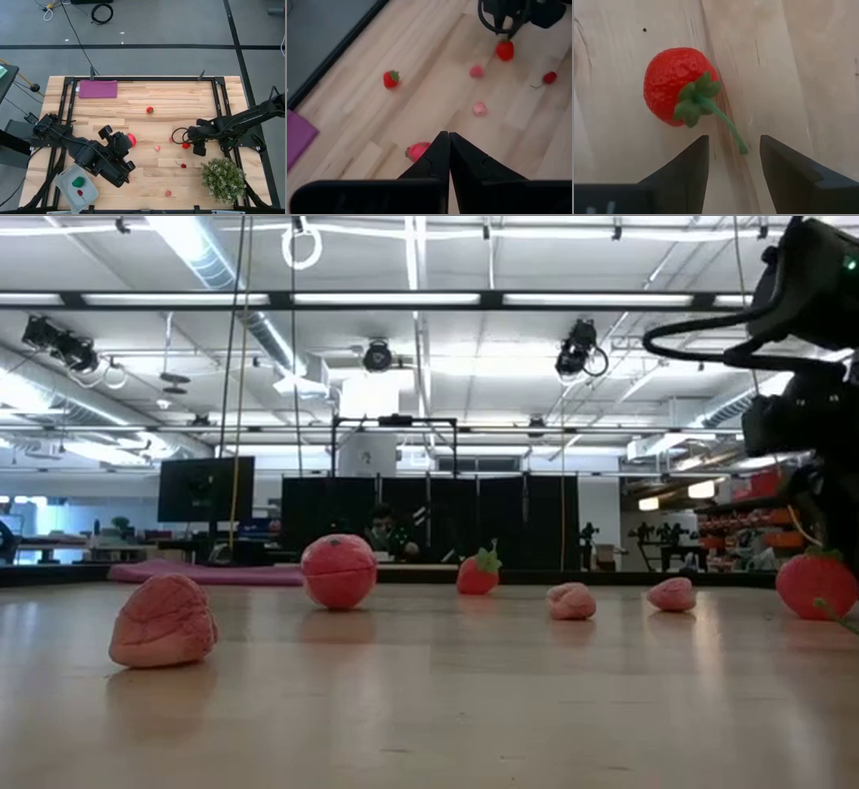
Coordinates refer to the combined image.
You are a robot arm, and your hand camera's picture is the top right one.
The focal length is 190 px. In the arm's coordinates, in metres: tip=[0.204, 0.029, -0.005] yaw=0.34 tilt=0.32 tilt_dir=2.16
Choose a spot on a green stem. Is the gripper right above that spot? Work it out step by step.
Green stem: pixel (726, 121)
Spot straight below the gripper: (737, 137)
Gap right in the image: about -0.006 m
Gap up in the image: about 0.011 m
Image right, in the arm's axes = (cos(yaw), sin(yaw)) = (cos(0.34), sin(0.34)) = (0.943, 0.333)
Image up, in the arm's axes = (-sin(yaw), cos(yaw)) = (-0.333, 0.943)
Move = gap right * image right + gap up * image up = -0.006 * (0.943, 0.333) + 0.011 * (-0.333, 0.943) = (-0.009, 0.008) m
New position = tip + move = (0.204, 0.029) + (-0.009, 0.008) = (0.195, 0.037) m
Distance to move = sqrt((-0.009)^2 + 0.008^2) = 0.012 m
Lined up (within 0.02 m)? 0.012 < 0.02, so yes
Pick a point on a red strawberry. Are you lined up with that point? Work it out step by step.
Red strawberry: pixel (679, 86)
Spot straight below the gripper: (737, 137)
Gap right in the image: about -0.027 m
Gap up in the image: about 0.030 m
Image right, in the arm's axes = (cos(yaw), sin(yaw)) = (cos(0.34), sin(0.34)) = (0.943, 0.333)
Image up, in the arm's axes = (-sin(yaw), cos(yaw)) = (-0.333, 0.943)
Move = gap right * image right + gap up * image up = -0.027 * (0.943, 0.333) + 0.030 * (-0.333, 0.943) = (-0.035, 0.019) m
New position = tip + move = (0.204, 0.029) + (-0.035, 0.019) = (0.169, 0.048) m
Distance to move = sqrt((-0.035)^2 + 0.019^2) = 0.040 m
Lined up (within 0.02 m)? 0.040 >= 0.02, so no
